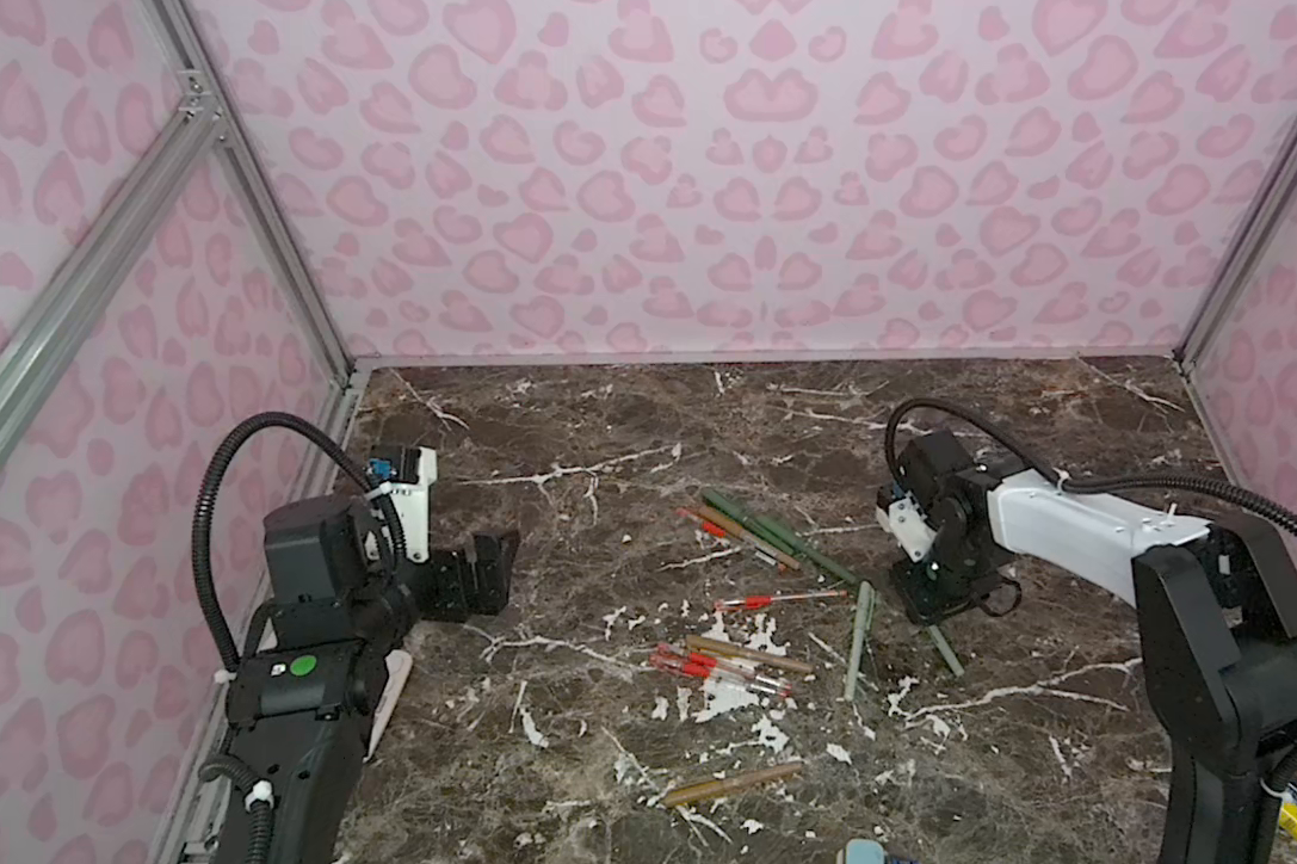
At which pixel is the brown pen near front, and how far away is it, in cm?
(678, 796), 85.5 cm
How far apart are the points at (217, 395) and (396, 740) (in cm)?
43.8
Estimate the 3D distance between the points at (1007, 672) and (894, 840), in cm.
21.8
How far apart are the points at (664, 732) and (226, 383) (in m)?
0.64
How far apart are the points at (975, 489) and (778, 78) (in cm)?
51.3
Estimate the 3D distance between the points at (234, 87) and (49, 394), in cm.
42.7
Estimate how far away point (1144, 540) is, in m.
0.57
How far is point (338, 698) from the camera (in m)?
0.54
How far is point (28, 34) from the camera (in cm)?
73.2
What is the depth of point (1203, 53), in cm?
94.4
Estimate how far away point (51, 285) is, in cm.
75.1
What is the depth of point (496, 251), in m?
1.13
